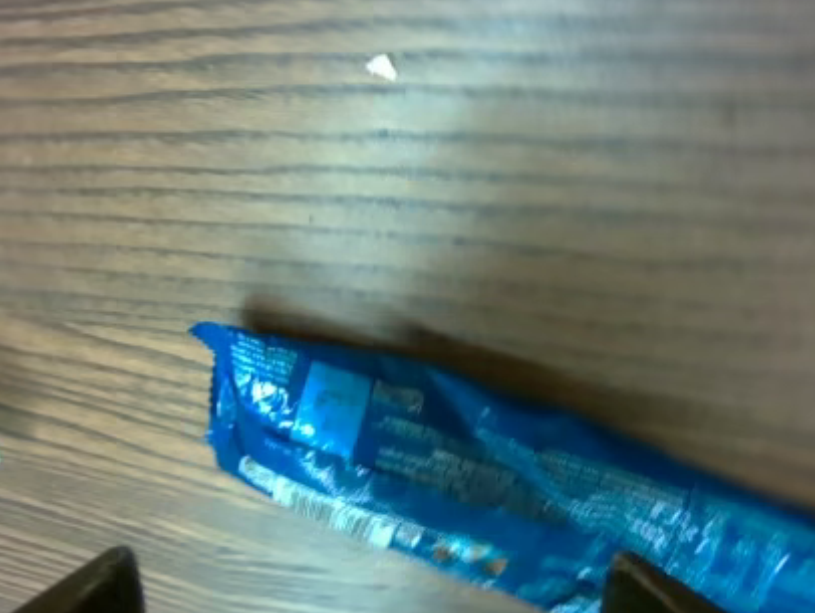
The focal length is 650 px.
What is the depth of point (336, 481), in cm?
17.1
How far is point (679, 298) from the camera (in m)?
0.177
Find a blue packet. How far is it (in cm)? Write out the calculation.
Location: (464, 477)
Endpoints: (492, 588), (561, 412)
Apparent size = √((561 − 492)² + (588 − 412)²) = 189 px
Actual size ≈ 5.1 cm
Distance from the camera = focal length × actual size ÷ apparent size = 650 × 5.1 ÷ 189 = 17.5 cm
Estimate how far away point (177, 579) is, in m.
0.236
